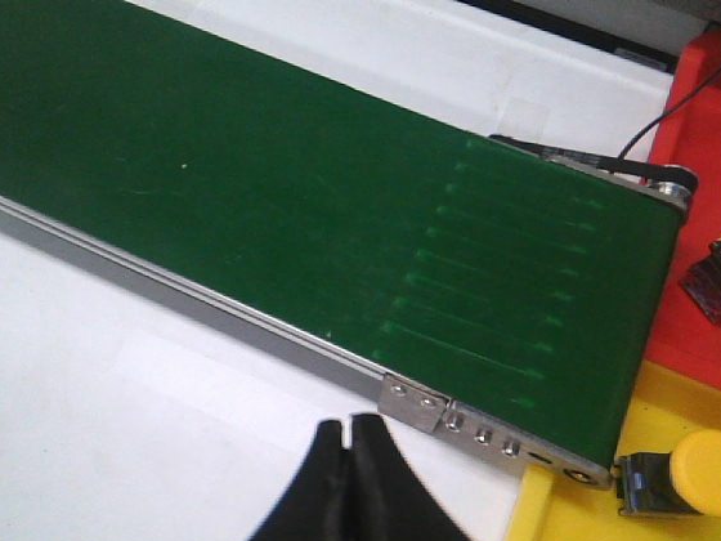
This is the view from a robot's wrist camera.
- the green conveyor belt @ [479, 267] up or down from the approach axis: Down.
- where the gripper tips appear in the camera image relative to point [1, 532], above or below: Above.
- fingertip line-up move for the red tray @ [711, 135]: Right 253 mm, up 20 mm.
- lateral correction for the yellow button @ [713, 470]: Right 158 mm.
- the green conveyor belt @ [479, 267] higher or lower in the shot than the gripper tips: Higher.
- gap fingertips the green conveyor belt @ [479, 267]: 222 mm.
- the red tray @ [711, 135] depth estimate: 441 mm.
